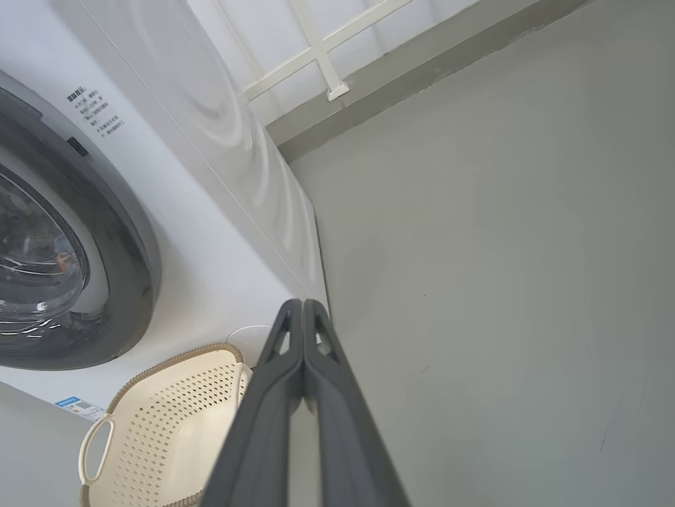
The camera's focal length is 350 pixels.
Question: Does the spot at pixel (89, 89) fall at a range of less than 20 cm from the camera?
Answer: nope

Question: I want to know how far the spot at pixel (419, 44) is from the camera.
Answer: Relative to the camera, the spot at pixel (419, 44) sits at a depth of 102.7 cm.

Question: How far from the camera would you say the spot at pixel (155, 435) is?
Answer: From where the picture was taken, the spot at pixel (155, 435) is about 54.9 cm away.

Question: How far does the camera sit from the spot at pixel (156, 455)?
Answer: The spot at pixel (156, 455) lies at roughly 53.6 cm from the camera.

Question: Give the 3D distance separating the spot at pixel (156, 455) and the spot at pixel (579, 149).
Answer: The segment joining the spot at pixel (156, 455) and the spot at pixel (579, 149) has a length of 87.0 cm.

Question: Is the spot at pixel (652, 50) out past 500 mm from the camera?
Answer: yep

